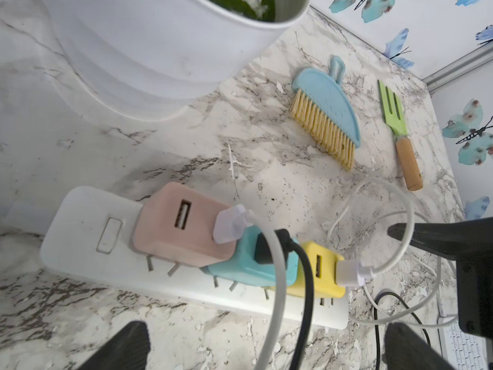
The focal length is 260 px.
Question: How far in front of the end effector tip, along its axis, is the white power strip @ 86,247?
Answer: 40 mm

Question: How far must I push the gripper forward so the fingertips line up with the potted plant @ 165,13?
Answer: 49 mm

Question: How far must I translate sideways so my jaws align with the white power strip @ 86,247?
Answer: 88 mm to the left

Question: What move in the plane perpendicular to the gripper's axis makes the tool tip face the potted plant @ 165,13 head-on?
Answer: 36 mm to the left; 96 mm up

